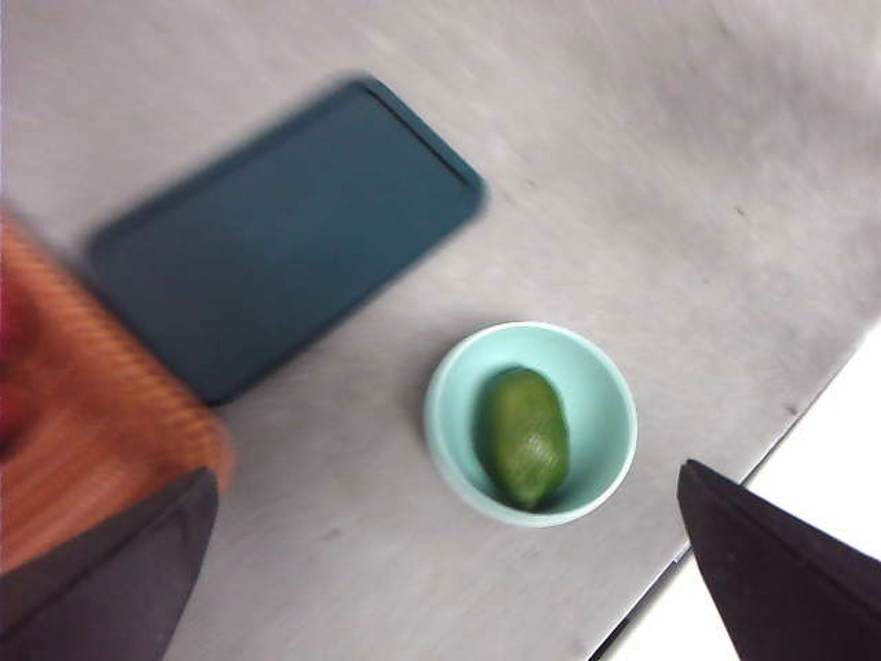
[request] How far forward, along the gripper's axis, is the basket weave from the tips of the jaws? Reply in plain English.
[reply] The basket weave: 9.1in.
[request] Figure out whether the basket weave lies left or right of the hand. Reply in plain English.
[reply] Left.
